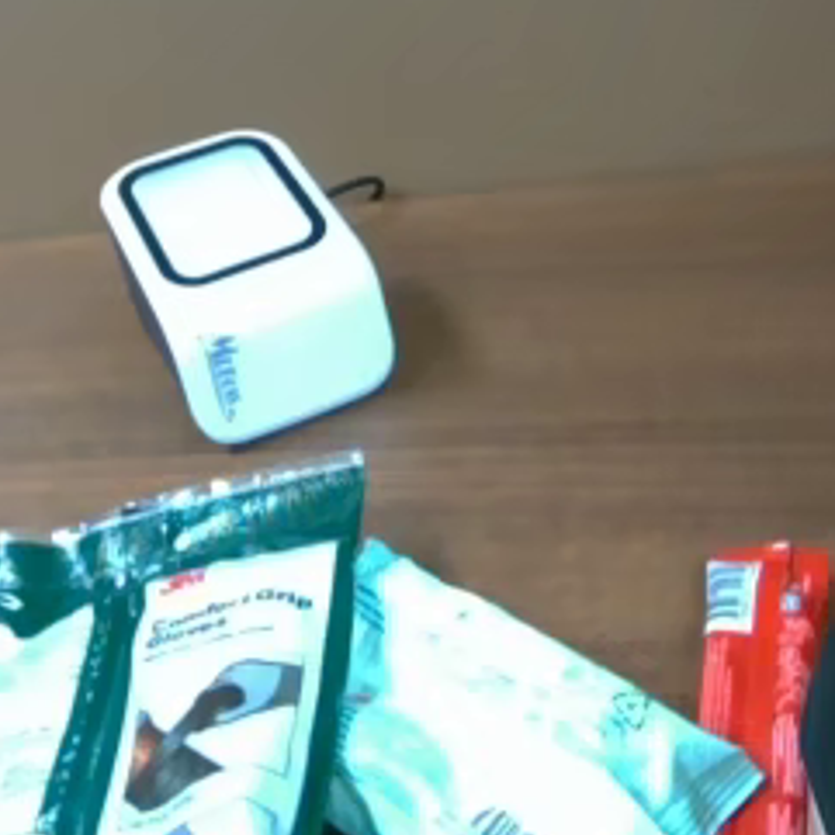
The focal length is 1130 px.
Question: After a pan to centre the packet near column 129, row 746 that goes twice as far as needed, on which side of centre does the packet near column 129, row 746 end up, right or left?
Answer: right

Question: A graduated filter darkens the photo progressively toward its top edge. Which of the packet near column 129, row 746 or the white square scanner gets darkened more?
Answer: the white square scanner

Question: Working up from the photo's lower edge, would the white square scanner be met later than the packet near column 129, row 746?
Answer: yes

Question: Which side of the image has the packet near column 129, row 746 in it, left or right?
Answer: left

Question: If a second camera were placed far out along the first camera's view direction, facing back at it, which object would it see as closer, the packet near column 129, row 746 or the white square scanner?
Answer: the white square scanner

